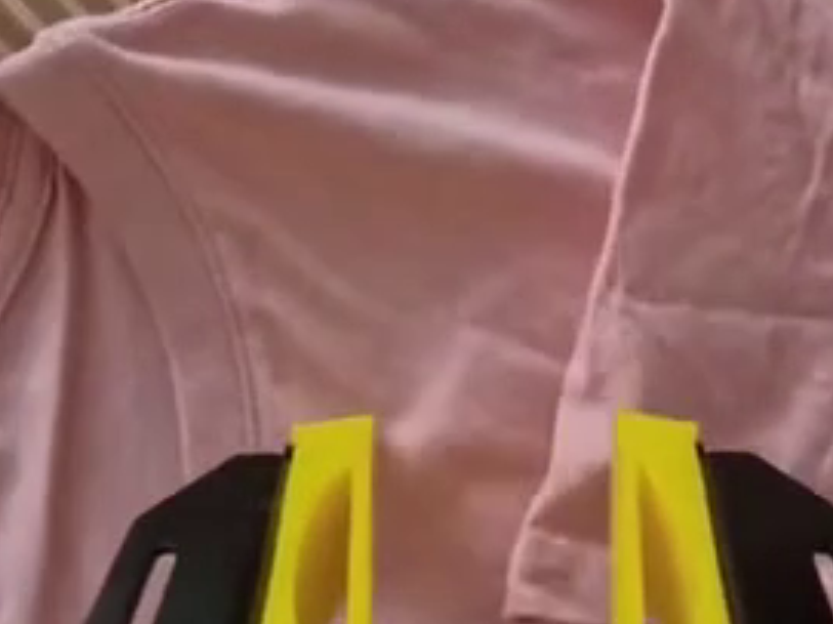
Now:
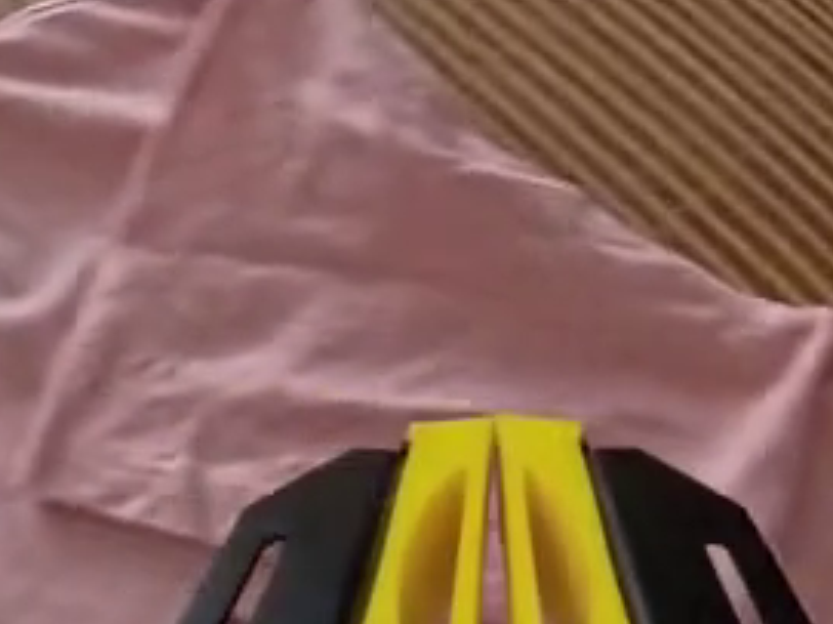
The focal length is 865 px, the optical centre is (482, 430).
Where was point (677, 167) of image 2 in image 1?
out of view
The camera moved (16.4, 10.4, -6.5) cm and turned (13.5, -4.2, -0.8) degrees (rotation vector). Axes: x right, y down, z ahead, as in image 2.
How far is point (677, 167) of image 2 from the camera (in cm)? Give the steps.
Match in image 1: out of view, so can't triangulate
Estimated depth: about 34.9 cm
